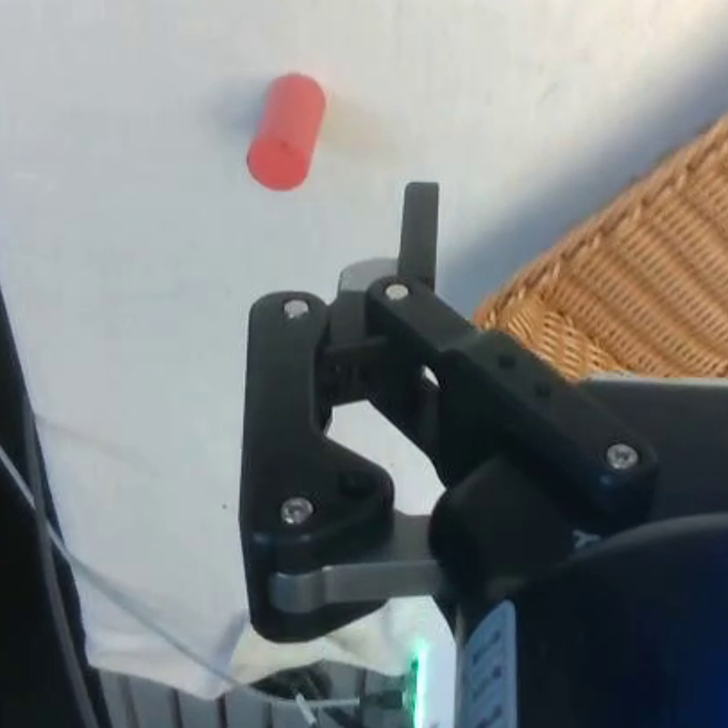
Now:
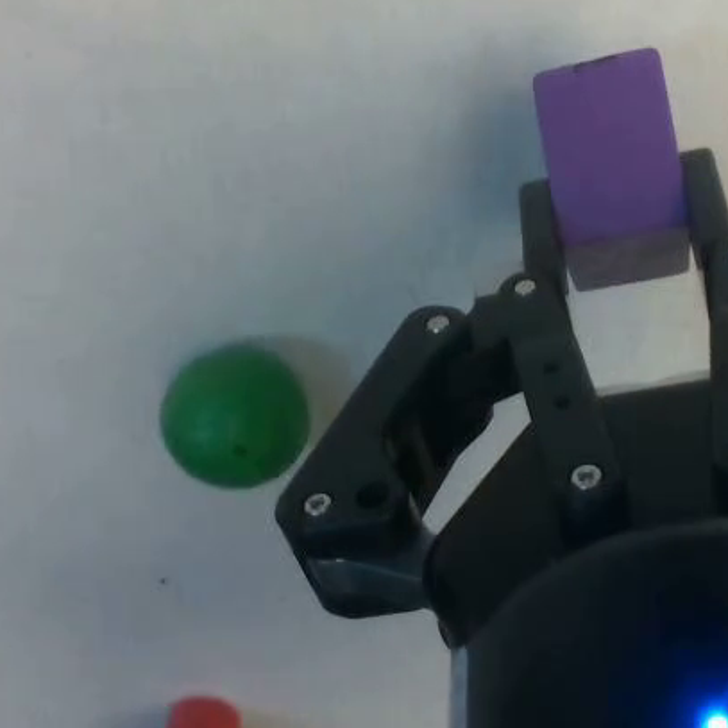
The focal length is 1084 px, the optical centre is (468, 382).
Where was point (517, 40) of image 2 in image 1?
out of view
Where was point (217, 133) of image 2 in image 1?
out of view
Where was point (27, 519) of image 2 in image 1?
out of view
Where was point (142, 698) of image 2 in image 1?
[245, 68]
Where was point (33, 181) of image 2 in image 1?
out of view
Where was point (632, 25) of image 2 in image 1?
out of view
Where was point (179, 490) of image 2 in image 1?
out of view
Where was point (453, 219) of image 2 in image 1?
out of view
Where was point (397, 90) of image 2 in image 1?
out of view
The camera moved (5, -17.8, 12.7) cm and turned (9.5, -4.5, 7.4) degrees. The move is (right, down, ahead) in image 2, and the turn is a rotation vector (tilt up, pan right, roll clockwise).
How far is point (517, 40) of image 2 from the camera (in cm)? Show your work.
In image 1: out of view, so can't triangulate
Depth: about 28.3 cm
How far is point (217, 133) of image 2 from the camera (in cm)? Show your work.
In image 1: out of view, so can't triangulate
Depth: about 29.9 cm
